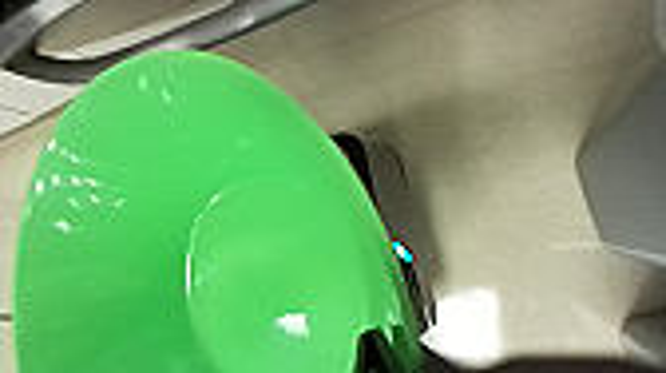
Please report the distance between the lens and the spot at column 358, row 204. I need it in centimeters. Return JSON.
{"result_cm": 13}
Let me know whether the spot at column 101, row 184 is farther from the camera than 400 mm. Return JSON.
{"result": false}
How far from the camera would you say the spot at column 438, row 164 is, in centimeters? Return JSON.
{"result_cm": 78}
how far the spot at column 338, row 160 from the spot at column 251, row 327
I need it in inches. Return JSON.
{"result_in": 4}
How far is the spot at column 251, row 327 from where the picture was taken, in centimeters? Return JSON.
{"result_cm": 19}
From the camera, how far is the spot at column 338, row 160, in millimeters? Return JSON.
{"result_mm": 133}
